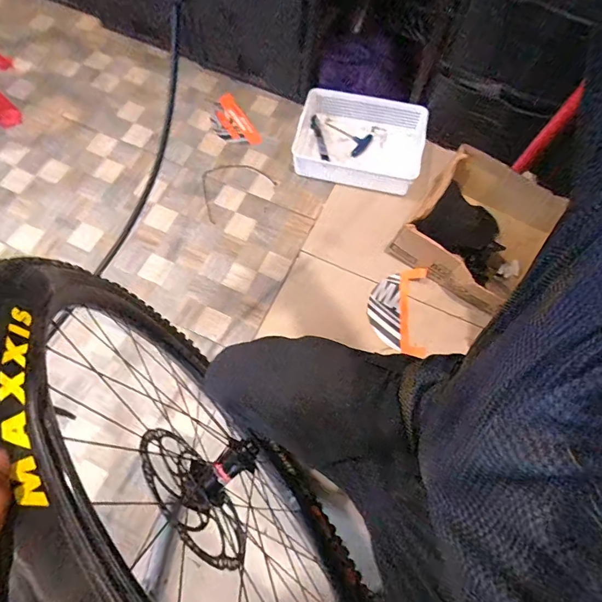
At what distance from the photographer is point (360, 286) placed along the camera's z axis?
3.259ft

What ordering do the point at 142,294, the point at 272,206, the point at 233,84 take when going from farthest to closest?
the point at 233,84 → the point at 272,206 → the point at 142,294

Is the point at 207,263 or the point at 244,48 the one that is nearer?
the point at 207,263

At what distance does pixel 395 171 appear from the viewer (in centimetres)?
103.0

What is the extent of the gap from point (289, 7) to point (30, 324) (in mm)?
1000

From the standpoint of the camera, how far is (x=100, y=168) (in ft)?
3.595

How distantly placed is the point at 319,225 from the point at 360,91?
0.402m

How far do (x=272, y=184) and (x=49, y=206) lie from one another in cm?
58.0

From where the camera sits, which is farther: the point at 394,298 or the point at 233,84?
the point at 233,84

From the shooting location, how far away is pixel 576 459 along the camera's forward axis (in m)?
0.183

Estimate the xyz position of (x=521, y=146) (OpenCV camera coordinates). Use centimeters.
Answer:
(57.5, -40.1, 105.3)

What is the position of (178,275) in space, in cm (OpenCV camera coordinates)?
(-29.7, -6.2, 98.2)

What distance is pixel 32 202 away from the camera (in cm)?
105.1

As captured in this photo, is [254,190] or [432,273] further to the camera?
[254,190]

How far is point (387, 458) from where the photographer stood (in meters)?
0.538

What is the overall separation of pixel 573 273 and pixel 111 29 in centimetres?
153.4

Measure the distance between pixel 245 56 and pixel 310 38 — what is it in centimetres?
21.7

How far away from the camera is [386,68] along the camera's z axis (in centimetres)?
101.9

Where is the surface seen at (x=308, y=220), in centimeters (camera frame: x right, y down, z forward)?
(1.9, -20.8, 105.0)

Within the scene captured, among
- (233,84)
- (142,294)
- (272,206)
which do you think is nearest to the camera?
(142,294)

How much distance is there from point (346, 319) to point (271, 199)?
0.381 m

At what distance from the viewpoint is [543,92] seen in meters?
0.862

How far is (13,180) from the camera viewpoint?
1.072 m
